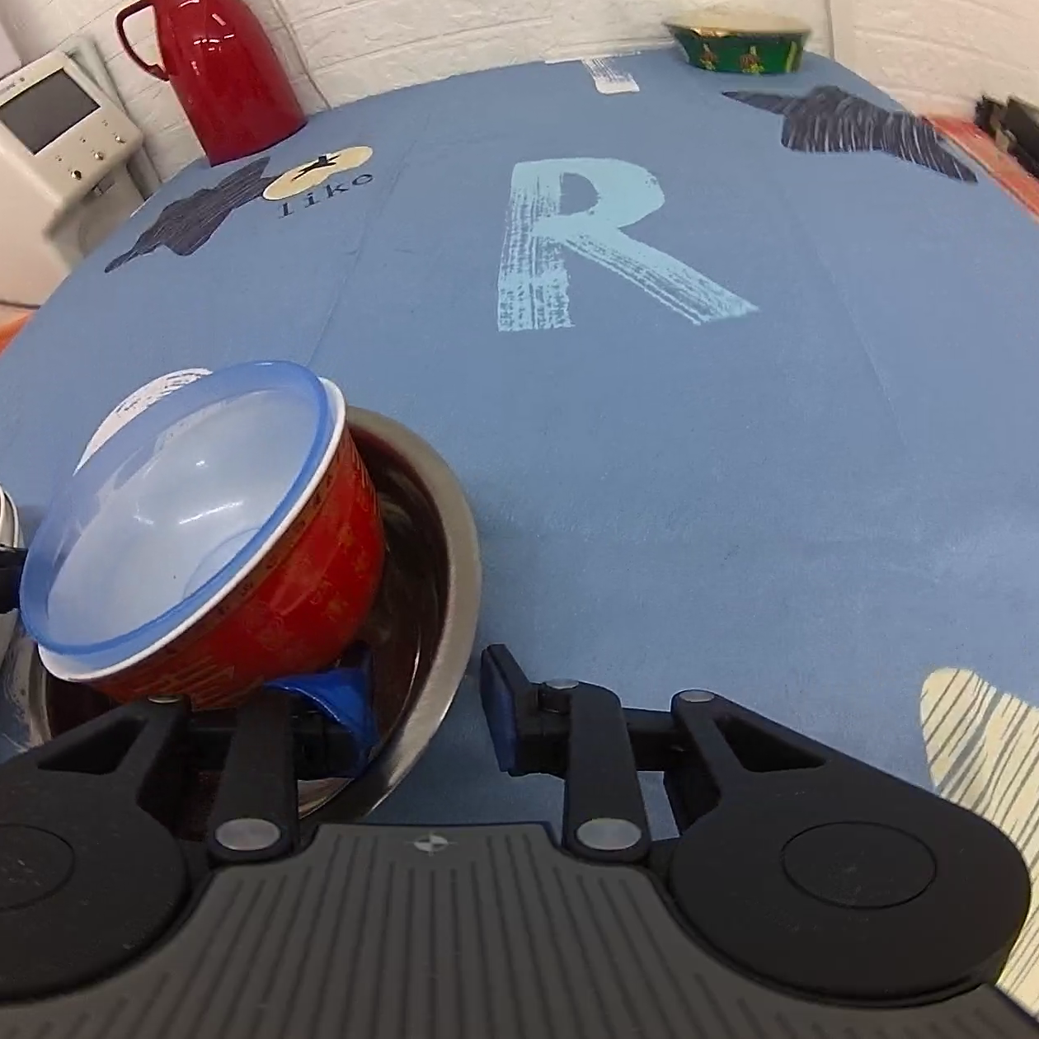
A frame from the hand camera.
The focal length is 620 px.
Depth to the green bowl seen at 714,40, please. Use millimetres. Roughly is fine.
That's 422 mm.
